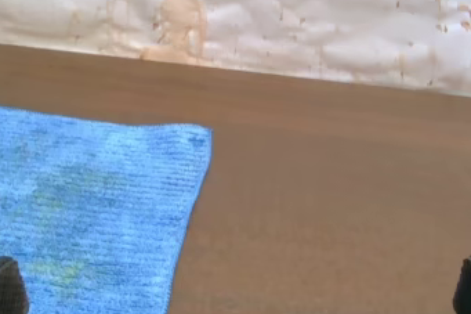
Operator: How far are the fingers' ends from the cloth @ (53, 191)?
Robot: About 12.3 inches.
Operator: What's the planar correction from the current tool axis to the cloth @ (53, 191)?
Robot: 6.3 inches to the left, 5.7 inches down.
